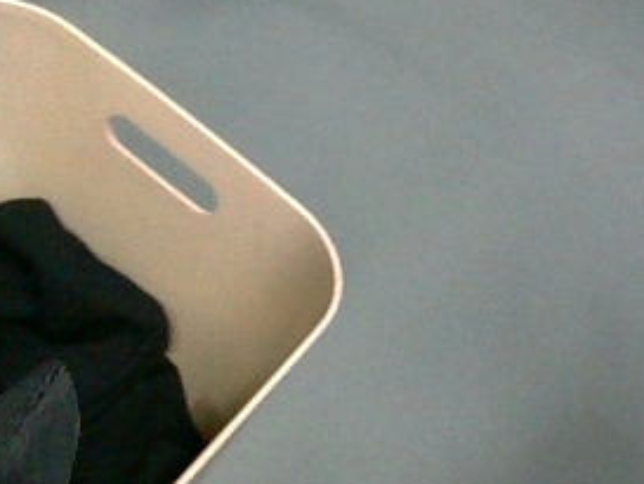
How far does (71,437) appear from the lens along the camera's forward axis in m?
0.103

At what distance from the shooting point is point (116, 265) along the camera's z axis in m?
0.546

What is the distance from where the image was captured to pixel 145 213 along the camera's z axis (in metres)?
0.511

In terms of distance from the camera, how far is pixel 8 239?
0.537 meters

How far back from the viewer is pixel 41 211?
0.543 metres

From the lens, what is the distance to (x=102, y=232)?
53.7cm

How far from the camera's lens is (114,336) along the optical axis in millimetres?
541
